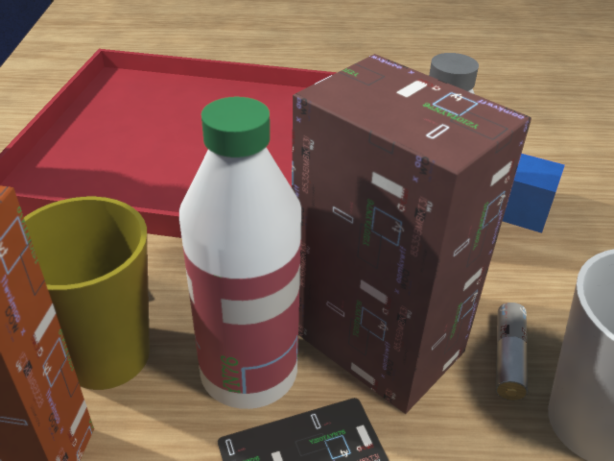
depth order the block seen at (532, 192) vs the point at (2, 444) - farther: block seen at (532, 192)
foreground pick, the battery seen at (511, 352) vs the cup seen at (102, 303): cup
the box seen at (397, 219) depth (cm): 30.4
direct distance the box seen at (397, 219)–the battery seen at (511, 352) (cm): 14.4
